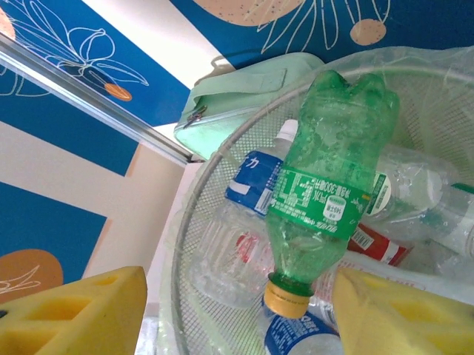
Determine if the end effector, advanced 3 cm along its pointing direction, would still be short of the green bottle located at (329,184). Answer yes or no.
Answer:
yes
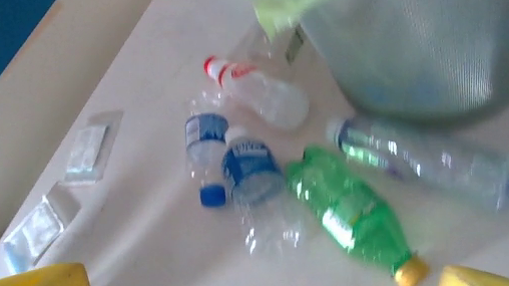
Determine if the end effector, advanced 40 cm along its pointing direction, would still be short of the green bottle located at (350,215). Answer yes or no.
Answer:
no
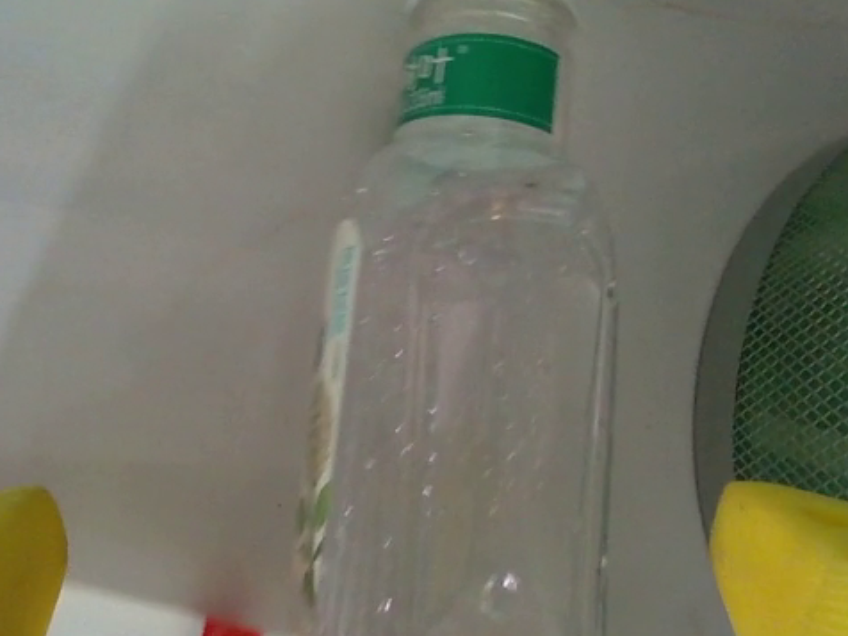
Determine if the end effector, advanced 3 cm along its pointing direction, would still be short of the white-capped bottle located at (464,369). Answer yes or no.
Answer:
yes
